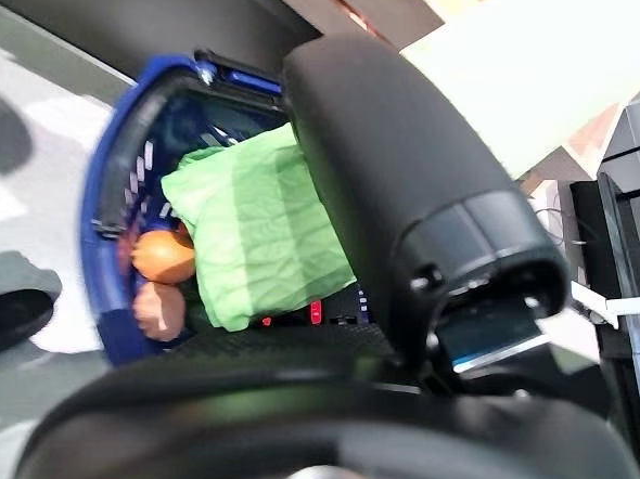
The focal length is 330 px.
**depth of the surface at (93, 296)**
22.5 cm

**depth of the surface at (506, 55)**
11.7 cm

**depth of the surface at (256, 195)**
12.1 cm

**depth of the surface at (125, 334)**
23.4 cm

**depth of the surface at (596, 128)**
36.7 cm

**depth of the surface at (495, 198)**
5.0 cm

